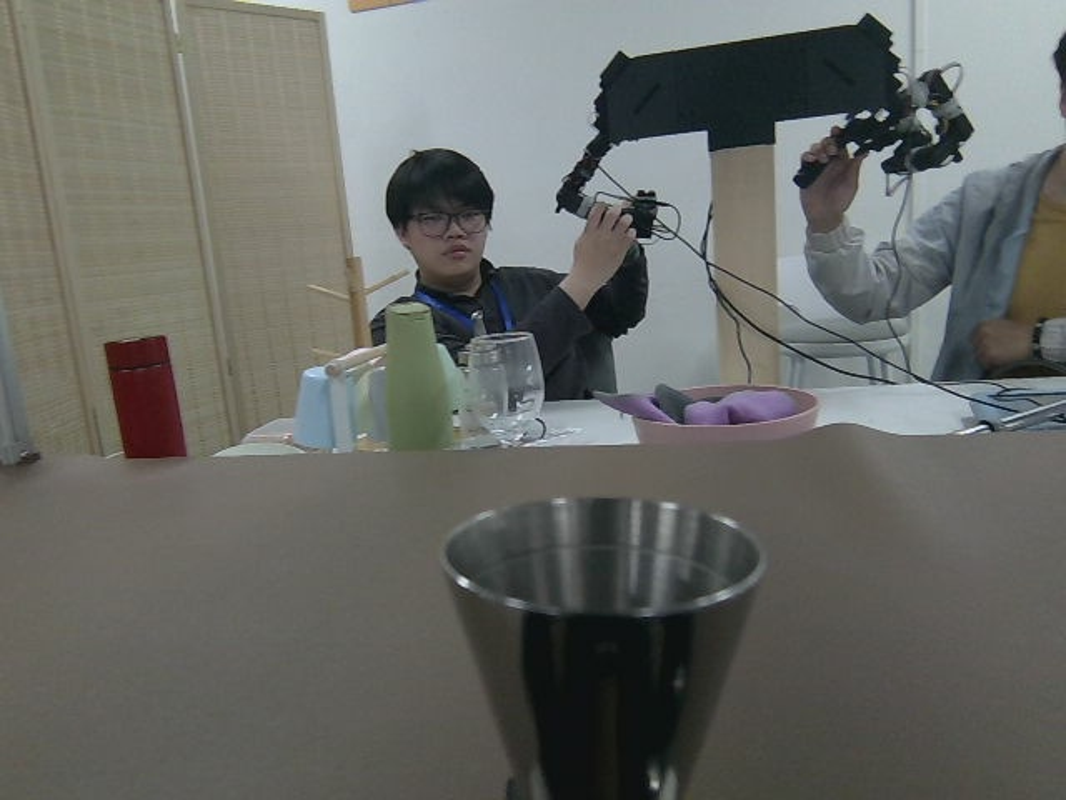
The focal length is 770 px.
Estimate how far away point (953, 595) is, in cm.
36.7
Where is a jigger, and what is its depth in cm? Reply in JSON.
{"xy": [627, 670], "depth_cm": 13.7}
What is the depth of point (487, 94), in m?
2.454
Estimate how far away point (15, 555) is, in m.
0.553
